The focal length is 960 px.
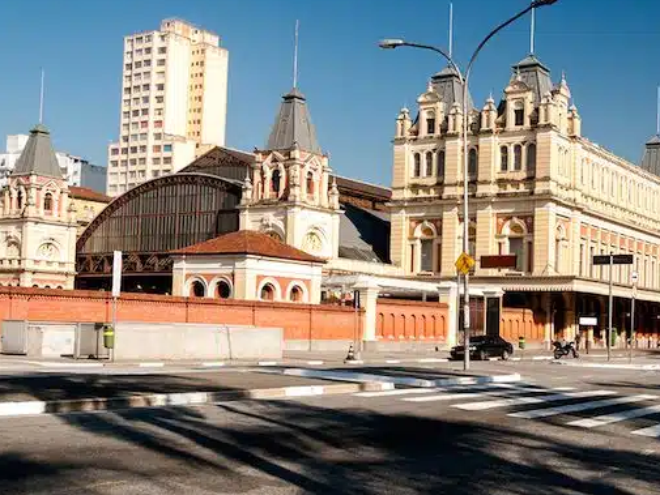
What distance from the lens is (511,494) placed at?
32.4 ft

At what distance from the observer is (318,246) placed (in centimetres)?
7479

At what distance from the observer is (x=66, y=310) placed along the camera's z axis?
4109 centimetres

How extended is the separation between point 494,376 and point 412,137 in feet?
171

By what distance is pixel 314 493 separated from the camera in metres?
9.49

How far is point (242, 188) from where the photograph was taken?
79.2 meters

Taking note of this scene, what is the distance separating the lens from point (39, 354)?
33.3 meters

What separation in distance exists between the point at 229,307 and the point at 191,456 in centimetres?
3553

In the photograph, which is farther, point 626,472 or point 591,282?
point 591,282

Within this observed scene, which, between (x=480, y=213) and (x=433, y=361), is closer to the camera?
(x=433, y=361)

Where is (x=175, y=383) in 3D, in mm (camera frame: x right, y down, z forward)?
(-3271, 2888, 20630)

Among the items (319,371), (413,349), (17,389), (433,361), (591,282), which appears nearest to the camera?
(17,389)

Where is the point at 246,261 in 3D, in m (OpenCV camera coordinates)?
(-4.67, 0.81, 54.29)

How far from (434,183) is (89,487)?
69913mm

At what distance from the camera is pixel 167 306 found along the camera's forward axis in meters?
44.0

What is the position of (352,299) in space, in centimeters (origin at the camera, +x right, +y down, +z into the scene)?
(150, 352, 6491)

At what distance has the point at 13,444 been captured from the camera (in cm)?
1171

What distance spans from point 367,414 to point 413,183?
63.4 m

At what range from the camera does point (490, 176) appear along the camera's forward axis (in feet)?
243

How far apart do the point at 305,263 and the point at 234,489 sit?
49.5 m

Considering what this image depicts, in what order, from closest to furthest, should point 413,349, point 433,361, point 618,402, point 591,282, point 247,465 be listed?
point 247,465 → point 618,402 → point 433,361 → point 413,349 → point 591,282

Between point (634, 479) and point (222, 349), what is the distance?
2605 centimetres
